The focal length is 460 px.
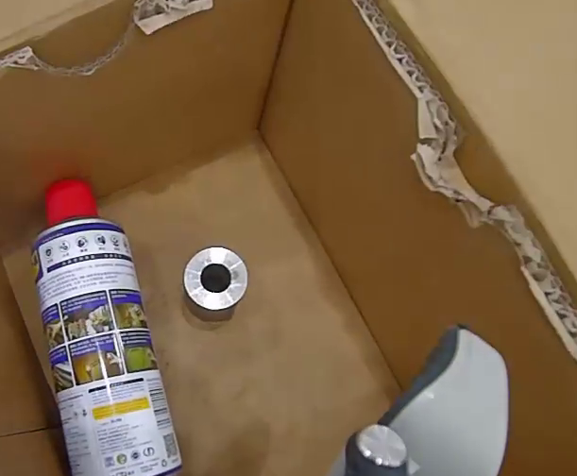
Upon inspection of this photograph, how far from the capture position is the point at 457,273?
0.229m

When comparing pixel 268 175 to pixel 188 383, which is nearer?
pixel 188 383

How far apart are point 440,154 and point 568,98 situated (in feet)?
0.156

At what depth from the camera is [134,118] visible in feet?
0.870

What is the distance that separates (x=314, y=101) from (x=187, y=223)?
0.117m

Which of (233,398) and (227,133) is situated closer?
(233,398)

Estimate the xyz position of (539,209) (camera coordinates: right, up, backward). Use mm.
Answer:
(88, 9, -192)

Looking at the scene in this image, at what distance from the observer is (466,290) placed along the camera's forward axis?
0.228m

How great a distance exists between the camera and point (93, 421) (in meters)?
0.211

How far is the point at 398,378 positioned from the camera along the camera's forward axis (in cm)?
31.6

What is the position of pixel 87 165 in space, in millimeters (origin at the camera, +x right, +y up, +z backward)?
(-127, 48, -276)

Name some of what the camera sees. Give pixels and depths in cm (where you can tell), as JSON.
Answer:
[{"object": "spray can", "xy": [105, 346], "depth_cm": 22.7}, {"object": "small metal ring", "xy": [218, 280]}]

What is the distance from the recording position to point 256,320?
12.38 inches

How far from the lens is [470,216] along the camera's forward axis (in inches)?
8.19

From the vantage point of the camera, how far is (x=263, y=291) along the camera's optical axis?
1.058 feet

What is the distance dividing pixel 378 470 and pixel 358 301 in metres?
0.257

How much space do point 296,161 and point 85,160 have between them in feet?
0.463

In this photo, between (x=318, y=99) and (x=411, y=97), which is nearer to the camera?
(x=411, y=97)
